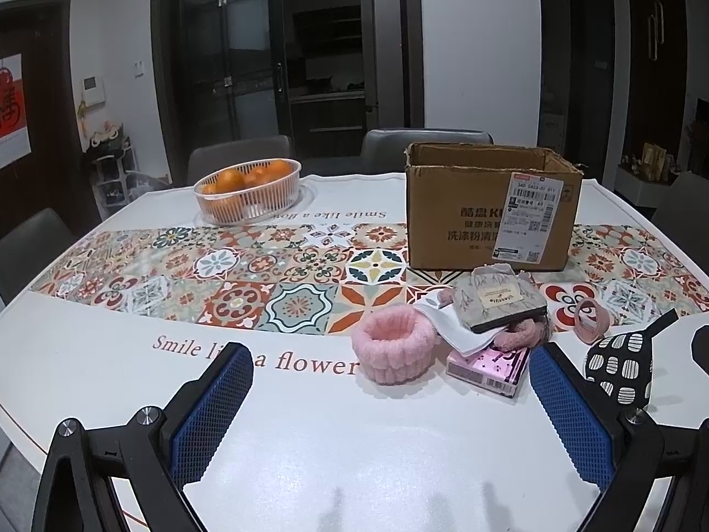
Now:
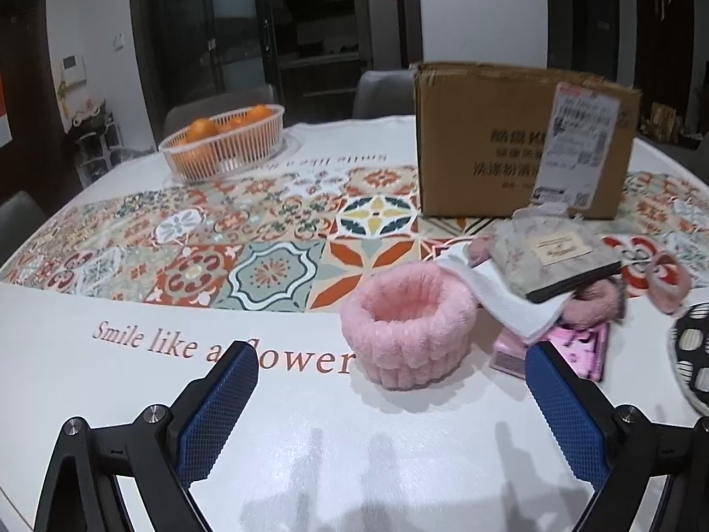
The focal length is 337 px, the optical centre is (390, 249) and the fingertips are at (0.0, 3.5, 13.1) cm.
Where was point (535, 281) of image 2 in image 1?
[478, 319]
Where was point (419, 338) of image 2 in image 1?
[398, 350]
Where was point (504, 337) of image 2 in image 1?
[453, 353]
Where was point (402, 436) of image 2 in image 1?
[388, 414]
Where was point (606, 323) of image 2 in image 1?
[526, 347]
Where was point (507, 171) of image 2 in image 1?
[473, 237]
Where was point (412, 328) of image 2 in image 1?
[394, 345]
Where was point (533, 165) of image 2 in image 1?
[493, 233]
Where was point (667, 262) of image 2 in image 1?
[589, 306]
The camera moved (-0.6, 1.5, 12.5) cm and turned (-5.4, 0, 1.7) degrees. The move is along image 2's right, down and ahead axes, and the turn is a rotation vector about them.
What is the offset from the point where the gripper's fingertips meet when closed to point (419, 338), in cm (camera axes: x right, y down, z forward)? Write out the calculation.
In image 1: (398, 350)
Lens distortion: too large to triangulate
Depth ≈ 16.8 cm
Right of the camera = (x − centre x) × depth / focal length = (419 − 390) × 16.8 / 337 = 1.4 cm
Down from the camera = (y − centre y) × depth / focal length = (338 − 249) × 16.8 / 337 = 4.4 cm
Offset = (right, down, depth) − fingertips = (1.4, 4.4, 16.8) − (0.0, 3.5, 13.1) = (1.4, 0.9, 3.7) cm
If I closed now, would that point be between the fingertips? no
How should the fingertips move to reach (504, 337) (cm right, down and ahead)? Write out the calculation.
In image 1: (453, 353)
Lens distortion: small
Corrected for the turn = (453, 353) rotated by (5.4, 0, -1.7) degrees = (454, 317)
Parallax in x = 454 − 504 = -50 px
Pixels from centre = 454 − 390 = 64 px
Depth = (focal length × move right − pixels from centre × move ahead) / parallax = (337 × (-0.6) − 64 × 12.5) / (-50) = (-202.2 − 800) / (-50) = -1002.2 / (-50) = 20.0 cm
Right of the camera ≈ 7.2 cm
Down from the camera ≈ 5.5 cm
Offset = (right, down, depth) − fingertips = (7.2, 5.5, 20.0) − (0.0, 3.5, 13.1) = (7.2, 2.0, 6.9) cm
If I closed now, would that point be between the fingertips? no
